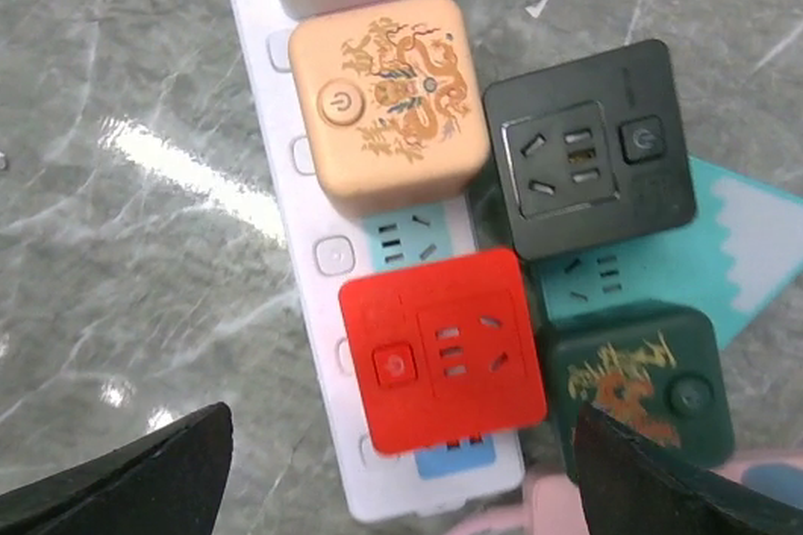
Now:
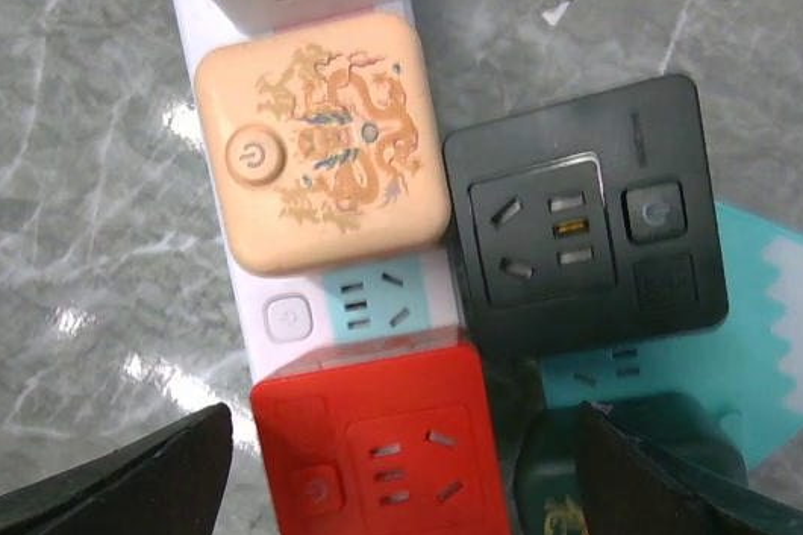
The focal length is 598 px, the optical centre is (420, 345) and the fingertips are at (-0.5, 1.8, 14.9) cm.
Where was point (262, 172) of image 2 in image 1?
[349, 114]
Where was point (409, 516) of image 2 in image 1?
[467, 382]
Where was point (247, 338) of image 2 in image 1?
[299, 275]
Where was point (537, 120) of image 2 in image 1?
[554, 74]
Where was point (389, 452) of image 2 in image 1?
[450, 334]
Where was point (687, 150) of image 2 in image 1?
[663, 95]
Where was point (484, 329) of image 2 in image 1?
[519, 234]
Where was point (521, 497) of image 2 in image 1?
[548, 368]
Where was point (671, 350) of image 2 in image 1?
[646, 267]
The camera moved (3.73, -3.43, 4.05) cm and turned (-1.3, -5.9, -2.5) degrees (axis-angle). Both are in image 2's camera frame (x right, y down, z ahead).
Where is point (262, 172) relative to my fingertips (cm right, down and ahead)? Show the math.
Match in image 1: (349, 114)
Lens distortion: small
Corrected for the turn = (349, 114) rotated by (1.3, 5.9, 2.5) degrees = (421, 98)
Disparity in x = 421 - 262 = 159 px
Pixels from centre = 421 - 420 = 1 px
Depth = (focal length * move right - pixels from centre * move ahead) / disparity = (598 * 3.73 - 1 * 4.05) / 159 = (2230.54 - 4.05) / 159 = 2226.49 / 159 = 14.0 cm
Right of the camera = (x - centre x) * depth / focal length = (262 - 420) * 14.0 / 598 = -3.7 cm
Down from the camera = (y - centre y) * depth / focal length = (172 - 345) * 14.0 / 598 = -4.1 cm
From the fingertips = (right, down, depth) - fingertips = (-3.7, -4.1, 14.0) - (-0.5, 1.8, 14.9) = (-3.2, -5.9, -0.9) cm
Would the fingertips close on that exact spot? no
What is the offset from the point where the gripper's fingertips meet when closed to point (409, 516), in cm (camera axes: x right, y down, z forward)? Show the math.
Match in image 1: (467, 382)
Lens distortion: small
Corrected for the turn = (467, 382) rotated by (1.3, 5.9, 2.5) degrees = (528, 372)
Disparity in y = 372 - 516 = -144 px
Pixels from centre = 372 - 345 = 27 px
Depth = (focal length * move down - pixels from centre * move ahead) / disparity = (598 * (-3.43) - 27 * 4.05) / (-144) = (-2051.14 - 109.35) / (-144) = -2160.49 / (-144) = 15.0 cm
Right of the camera = (x - centre x) * depth / focal length = (409 - 420) * 15.0 / 598 = -0.3 cm
Down from the camera = (y - centre y) * depth / focal length = (516 - 345) * 15.0 / 598 = 4.3 cm
From the fingertips = (right, down, depth) - fingertips = (-0.3, 4.3, 15.0) - (-0.5, 1.8, 14.9) = (0.2, 2.5, 0.1) cm
Would the fingertips close on that exact spot? maybe
